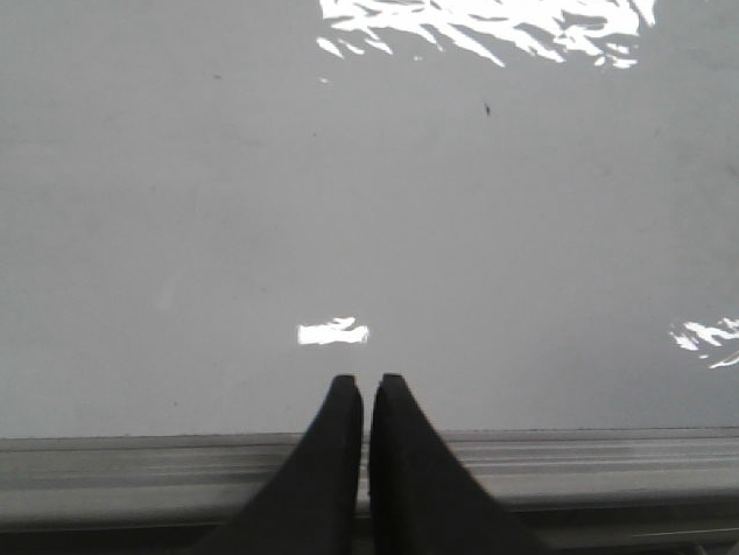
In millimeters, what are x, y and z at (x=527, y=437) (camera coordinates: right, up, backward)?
(47, -47, -173)

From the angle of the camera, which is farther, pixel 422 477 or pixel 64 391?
pixel 64 391

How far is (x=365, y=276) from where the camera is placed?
166 millimetres

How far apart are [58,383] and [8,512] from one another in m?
0.03

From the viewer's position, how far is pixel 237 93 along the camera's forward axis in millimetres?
160

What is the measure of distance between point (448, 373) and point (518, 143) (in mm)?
72

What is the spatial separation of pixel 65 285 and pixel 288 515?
0.12 m

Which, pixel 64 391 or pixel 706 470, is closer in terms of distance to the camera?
pixel 64 391

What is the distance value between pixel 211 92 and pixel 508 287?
0.10 meters

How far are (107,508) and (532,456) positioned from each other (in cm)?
11.6

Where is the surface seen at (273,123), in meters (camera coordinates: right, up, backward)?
(-0.027, 0.044, -0.162)

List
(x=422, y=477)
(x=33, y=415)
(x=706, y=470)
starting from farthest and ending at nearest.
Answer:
(x=706, y=470), (x=33, y=415), (x=422, y=477)

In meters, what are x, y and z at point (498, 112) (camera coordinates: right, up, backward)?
(0.039, 0.050, -0.172)

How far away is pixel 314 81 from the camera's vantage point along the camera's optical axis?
163 millimetres

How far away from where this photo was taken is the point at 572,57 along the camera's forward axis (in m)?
0.17

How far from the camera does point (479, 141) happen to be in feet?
0.56

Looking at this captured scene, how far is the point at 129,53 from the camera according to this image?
0.16m

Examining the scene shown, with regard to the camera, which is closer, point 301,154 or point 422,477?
point 422,477

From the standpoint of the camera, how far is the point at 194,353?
161 mm

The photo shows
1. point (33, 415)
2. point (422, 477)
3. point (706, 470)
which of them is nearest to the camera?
point (422, 477)

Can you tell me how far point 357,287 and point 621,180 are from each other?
0.290 ft

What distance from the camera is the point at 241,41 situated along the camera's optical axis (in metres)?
0.16

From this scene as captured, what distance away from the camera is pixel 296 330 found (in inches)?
6.51
